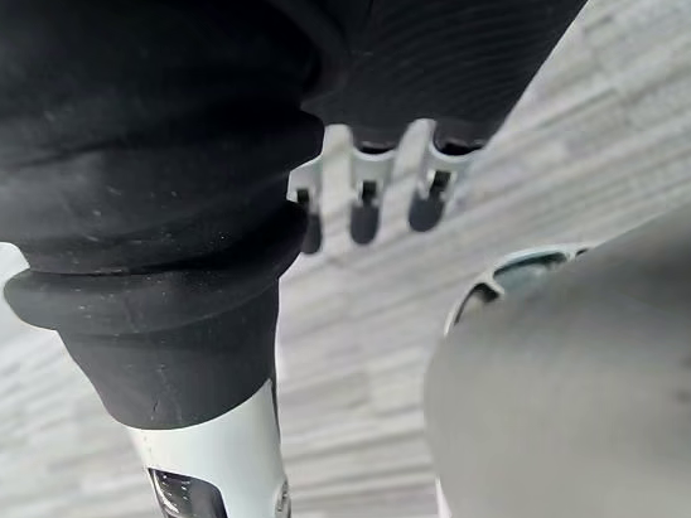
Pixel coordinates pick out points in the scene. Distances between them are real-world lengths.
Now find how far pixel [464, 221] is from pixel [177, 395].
530 millimetres.
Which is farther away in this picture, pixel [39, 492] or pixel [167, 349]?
Pixel [39, 492].
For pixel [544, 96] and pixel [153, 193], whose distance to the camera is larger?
Pixel [544, 96].
